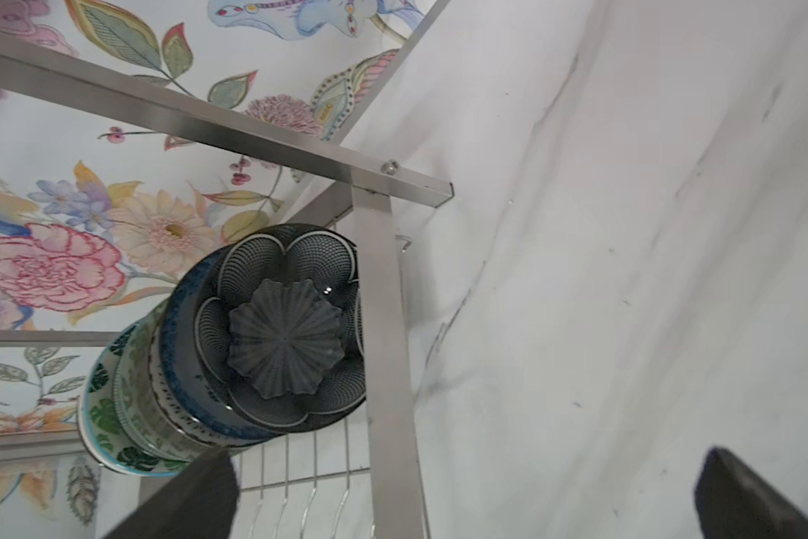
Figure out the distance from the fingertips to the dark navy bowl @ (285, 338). 24.0 centimeters
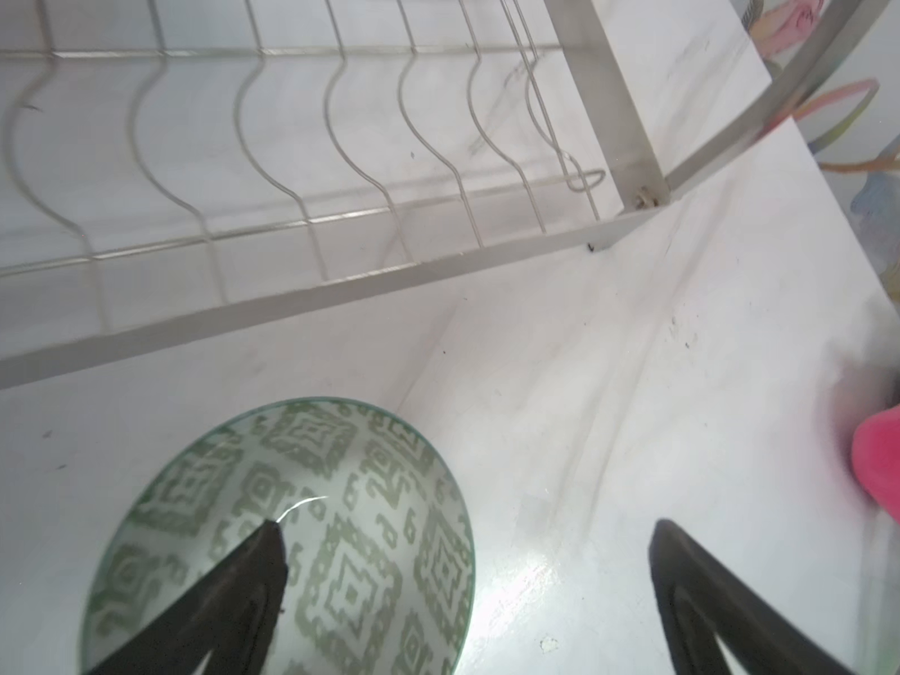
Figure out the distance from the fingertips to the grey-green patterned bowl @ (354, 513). 11.3 centimeters
